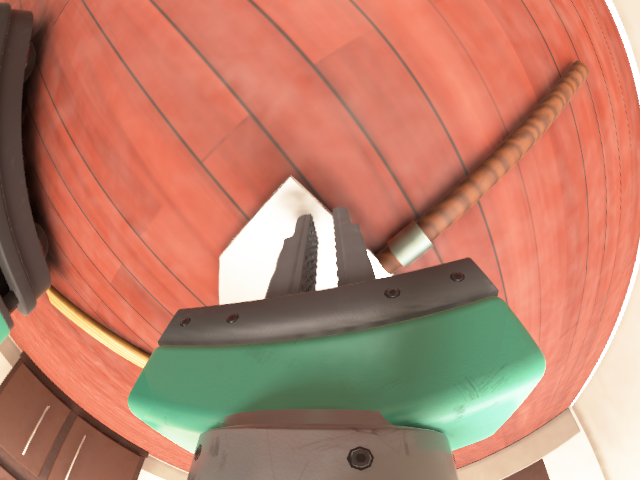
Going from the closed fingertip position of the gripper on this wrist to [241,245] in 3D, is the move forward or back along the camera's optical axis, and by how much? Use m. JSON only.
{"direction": "forward", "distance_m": 0.020}

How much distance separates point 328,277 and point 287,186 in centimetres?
8.8

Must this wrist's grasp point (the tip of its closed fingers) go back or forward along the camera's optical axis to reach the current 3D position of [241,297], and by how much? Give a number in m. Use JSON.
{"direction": "forward", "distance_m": 0.043}

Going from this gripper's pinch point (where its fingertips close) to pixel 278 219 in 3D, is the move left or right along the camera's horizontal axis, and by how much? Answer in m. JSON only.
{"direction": "left", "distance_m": 0.038}

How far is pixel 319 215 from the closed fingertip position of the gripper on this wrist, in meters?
0.013

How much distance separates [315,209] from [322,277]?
0.064m

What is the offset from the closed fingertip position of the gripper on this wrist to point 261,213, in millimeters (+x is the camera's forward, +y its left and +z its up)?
(8, 51, 10)

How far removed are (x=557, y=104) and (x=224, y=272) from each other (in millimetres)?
358

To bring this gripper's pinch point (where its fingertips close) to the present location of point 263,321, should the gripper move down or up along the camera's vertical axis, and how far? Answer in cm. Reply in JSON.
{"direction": "down", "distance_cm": 3.5}

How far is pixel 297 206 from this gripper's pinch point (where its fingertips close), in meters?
0.027

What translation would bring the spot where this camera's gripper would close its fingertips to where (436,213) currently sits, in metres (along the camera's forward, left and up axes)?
(-0.004, -0.090, 0.010)

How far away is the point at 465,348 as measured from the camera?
43 millimetres

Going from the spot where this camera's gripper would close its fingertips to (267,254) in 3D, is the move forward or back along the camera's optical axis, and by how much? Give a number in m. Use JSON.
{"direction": "forward", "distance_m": 0.023}

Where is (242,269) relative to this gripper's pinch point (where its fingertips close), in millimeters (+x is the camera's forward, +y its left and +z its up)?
(30, 75, -38)

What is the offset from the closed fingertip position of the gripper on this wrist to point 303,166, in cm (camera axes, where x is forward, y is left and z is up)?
(0.1, 1.7, 4.7)

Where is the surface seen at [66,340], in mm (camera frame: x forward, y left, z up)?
(359, 678, -269)

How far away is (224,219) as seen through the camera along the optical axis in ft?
0.680

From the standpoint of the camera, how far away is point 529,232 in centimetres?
20.5

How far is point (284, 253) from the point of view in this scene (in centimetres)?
13.0

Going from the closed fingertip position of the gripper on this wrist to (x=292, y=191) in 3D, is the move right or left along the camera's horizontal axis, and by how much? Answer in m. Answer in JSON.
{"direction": "left", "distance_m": 0.025}
